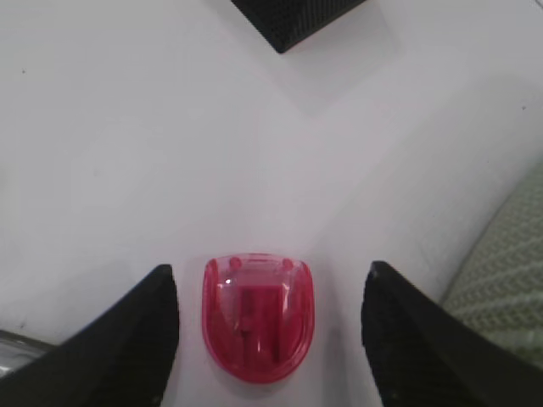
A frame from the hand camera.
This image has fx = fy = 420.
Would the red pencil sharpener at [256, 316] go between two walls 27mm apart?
no
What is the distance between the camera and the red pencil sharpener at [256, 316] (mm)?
136mm
